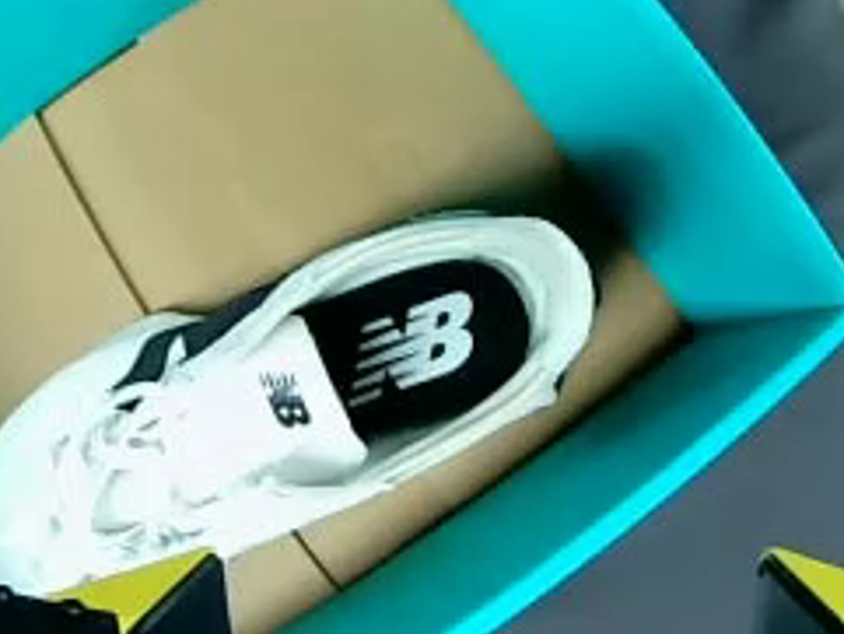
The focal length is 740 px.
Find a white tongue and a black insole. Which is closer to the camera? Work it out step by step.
White tongue: pixel (267, 415), depth ≈ 23.1 cm
Black insole: pixel (422, 341), depth ≈ 29.1 cm
Comparison: 23.1 < 29.1
Closer: white tongue
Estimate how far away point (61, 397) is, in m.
0.261
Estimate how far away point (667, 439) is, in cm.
23.6
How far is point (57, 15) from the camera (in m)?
0.266
